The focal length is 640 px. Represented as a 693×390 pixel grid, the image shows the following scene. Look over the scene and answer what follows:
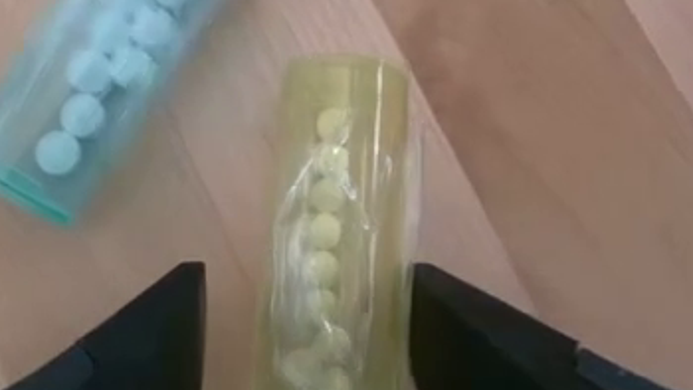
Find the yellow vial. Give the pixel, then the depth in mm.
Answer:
[327, 284], 106 mm

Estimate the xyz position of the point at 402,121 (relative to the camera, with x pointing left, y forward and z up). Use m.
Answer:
(-0.010, 0.122, 0.014)

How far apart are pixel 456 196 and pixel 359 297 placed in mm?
31

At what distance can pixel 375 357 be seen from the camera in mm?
106

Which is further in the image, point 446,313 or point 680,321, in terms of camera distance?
point 680,321

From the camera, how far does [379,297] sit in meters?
0.109

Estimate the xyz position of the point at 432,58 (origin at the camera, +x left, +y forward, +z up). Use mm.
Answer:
(-17, 130, 27)

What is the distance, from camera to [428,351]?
99 millimetres

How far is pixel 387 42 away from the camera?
12.9 centimetres

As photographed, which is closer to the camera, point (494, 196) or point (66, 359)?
point (66, 359)

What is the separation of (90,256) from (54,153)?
0.077 feet

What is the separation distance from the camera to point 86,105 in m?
0.099

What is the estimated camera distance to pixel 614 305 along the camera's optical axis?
4.97 inches

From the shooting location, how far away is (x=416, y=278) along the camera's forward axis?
106 millimetres

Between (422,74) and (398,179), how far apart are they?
2.5 cm

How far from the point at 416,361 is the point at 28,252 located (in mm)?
71

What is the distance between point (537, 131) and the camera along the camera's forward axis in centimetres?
13.1

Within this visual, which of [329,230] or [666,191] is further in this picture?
[666,191]
